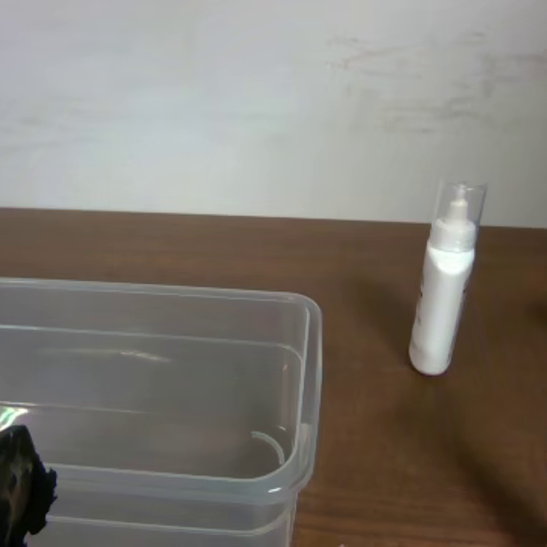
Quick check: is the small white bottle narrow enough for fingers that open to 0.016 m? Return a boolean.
False

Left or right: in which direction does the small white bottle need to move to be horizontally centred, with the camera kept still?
Left.

